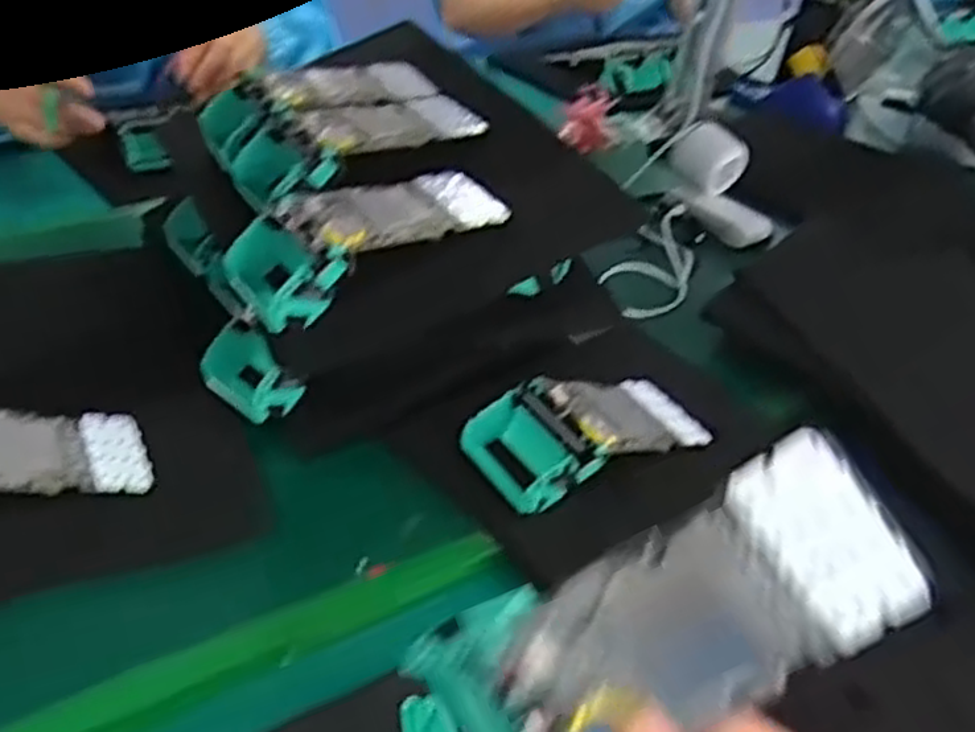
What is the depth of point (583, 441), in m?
0.57
